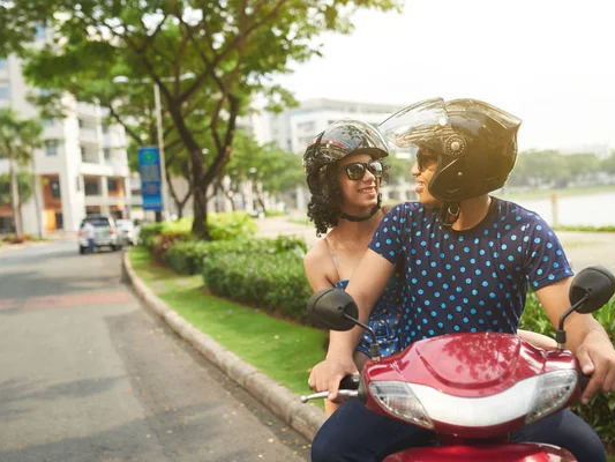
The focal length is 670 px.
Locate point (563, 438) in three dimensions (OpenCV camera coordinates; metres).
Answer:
(0.68, 0.55, 1.79)

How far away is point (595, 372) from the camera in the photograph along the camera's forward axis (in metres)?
1.71

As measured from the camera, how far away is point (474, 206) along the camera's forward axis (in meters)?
2.08

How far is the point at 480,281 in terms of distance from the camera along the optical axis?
2009 mm

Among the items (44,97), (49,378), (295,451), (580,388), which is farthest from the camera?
(44,97)

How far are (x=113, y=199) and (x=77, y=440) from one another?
70.7 metres

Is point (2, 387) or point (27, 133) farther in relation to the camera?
point (27, 133)

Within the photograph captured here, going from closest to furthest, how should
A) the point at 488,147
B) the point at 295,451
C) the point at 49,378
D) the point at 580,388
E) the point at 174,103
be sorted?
the point at 580,388
the point at 488,147
the point at 295,451
the point at 49,378
the point at 174,103

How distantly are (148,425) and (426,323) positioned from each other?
10.6 ft

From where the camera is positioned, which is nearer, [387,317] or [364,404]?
[364,404]

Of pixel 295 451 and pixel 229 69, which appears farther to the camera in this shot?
pixel 229 69

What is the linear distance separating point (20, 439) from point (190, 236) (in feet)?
41.7

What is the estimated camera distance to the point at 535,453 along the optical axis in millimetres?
1559

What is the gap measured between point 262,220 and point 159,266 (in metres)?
47.5

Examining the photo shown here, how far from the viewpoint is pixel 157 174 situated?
63.0 feet

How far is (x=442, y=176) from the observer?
2019mm

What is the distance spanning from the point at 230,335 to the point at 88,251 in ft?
75.6

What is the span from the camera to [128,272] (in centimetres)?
1661

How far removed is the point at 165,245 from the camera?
17.7 m

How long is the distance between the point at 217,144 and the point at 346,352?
15.3 metres

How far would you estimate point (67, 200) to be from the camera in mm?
63613

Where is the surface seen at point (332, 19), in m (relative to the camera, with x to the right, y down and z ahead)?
(0.51, -4.26, 13.56)

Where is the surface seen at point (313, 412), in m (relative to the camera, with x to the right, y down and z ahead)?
(0.04, 1.19, 4.41)
